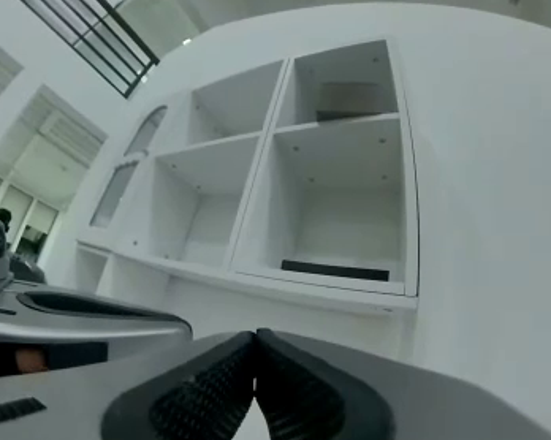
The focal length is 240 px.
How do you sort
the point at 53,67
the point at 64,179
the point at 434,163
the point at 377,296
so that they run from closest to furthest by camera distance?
the point at 377,296 → the point at 434,163 → the point at 53,67 → the point at 64,179

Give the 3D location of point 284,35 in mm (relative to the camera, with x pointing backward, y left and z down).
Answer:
(-1217, -73, -1115)

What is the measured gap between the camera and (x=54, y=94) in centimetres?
143.0

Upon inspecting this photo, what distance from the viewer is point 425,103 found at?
26.31 inches

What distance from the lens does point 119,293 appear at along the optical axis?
1.966 feet

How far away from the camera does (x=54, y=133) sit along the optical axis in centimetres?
199.3

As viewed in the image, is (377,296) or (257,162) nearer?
(377,296)

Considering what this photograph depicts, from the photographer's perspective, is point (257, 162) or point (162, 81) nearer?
point (257, 162)

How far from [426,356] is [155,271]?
2.544 ft

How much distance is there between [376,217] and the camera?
2.009 ft

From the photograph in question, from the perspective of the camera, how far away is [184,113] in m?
0.810

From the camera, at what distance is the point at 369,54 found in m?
0.566

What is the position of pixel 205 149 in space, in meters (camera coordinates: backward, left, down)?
(-0.628, 0.196, -0.197)

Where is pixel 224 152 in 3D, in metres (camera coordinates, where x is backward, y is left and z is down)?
(-0.628, 0.140, -0.185)

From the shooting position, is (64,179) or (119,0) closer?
(119,0)

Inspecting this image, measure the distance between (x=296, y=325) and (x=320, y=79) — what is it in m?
0.712

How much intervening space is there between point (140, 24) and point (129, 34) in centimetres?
36.2

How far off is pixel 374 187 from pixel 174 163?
0.615 metres

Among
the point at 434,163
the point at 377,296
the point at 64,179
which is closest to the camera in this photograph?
the point at 377,296

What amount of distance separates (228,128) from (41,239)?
5.690m

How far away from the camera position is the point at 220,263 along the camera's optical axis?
2.408 feet

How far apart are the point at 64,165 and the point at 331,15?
3727 mm

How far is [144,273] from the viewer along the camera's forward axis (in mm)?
678
